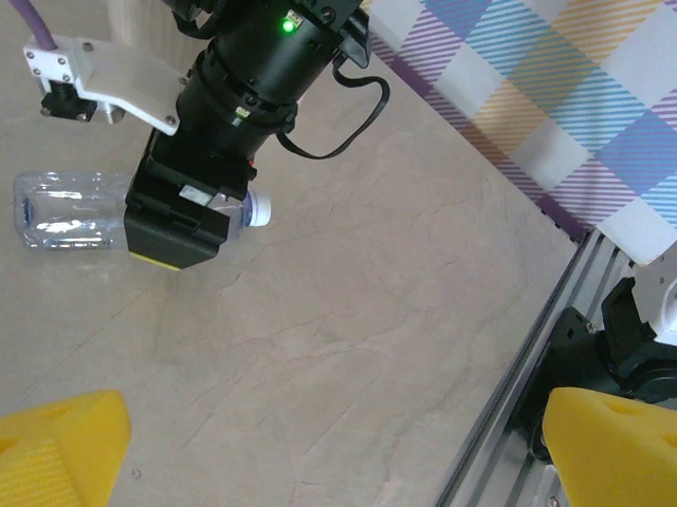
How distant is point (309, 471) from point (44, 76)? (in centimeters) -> About 29.5 centimeters.
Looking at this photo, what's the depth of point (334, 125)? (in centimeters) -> Estimated at 52.4 centimeters.
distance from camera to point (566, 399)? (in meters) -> The camera is 0.086 meters from point (566, 399).
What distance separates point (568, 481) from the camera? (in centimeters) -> The depth is 8.5 centimeters.
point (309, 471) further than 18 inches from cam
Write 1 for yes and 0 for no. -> 0
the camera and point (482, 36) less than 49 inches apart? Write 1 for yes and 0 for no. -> 1
